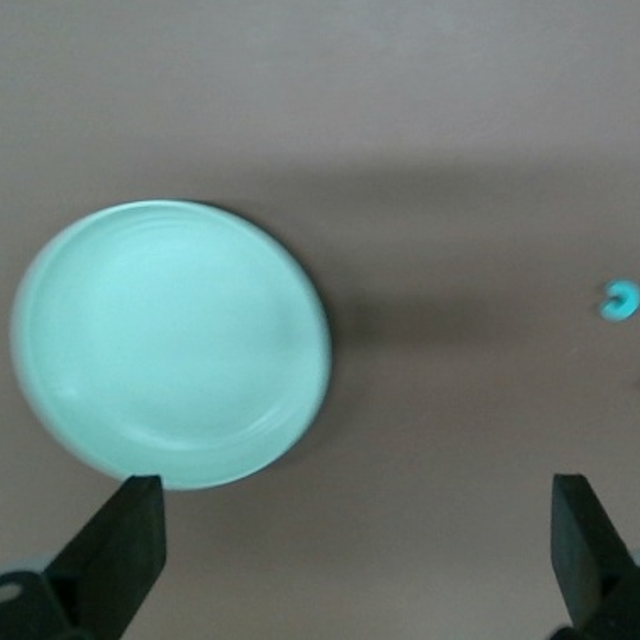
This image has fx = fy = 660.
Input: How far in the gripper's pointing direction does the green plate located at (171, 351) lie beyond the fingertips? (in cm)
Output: 27.5 cm
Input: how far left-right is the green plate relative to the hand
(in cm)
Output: 14.5 cm left
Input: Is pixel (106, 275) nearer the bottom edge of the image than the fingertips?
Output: no
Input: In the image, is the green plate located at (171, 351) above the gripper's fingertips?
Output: yes
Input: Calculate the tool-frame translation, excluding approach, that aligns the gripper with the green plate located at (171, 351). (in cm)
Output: 14.5 cm left, 3.6 cm down
